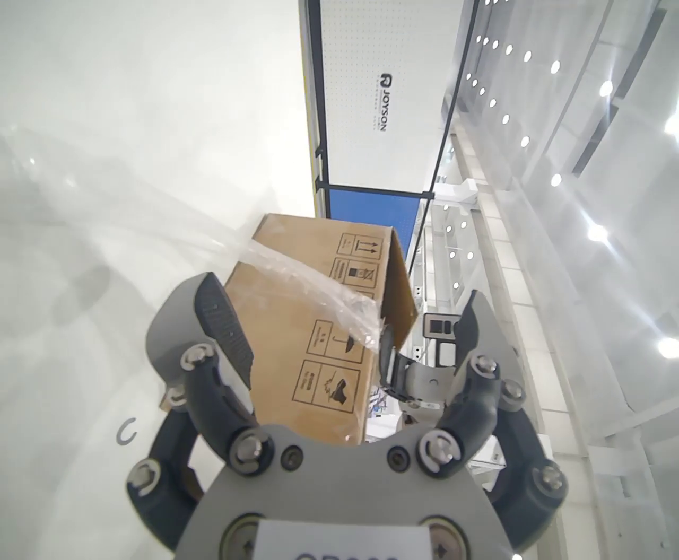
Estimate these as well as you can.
Input: Which is the closer of the two, the spot at 535,95 or the spot at 315,467?
(A) the spot at 535,95
(B) the spot at 315,467
Output: B
Input: Say how far the spot at 614,351 is from the spot at 530,68.
(A) 1414.3 centimeters
(B) 720.4 centimeters
(C) 5450.6 centimeters
(D) 2776.5 centimeters
Output: B
Input: Verify: the spot at 210,322 has smaller depth from the camera than the spot at 355,480.
(A) No
(B) Yes
Output: A
Input: depth of the spot at 121,76
(A) 13.1 centimeters
(B) 5.0 centimeters
(C) 8.1 centimeters
Output: A
Input: For the log: distance between the spot at 121,76 and the spot at 355,480?
(A) 13.8 centimeters
(B) 8.6 centimeters
(C) 22.1 centimeters
Output: C
Input: Estimate the true distance between the spot at 535,95 and the spot at 210,322.
(A) 1925.5 centimeters
(B) 911.7 centimeters
Output: B
Input: Compute the depth of the spot at 614,351 in camera coordinates.
(A) 477.9 centimeters
(B) 1030.5 centimeters
Output: A
Input: distance from camera to the spot at 530,68?
(A) 933.4 centimeters
(B) 613.0 centimeters
Output: B
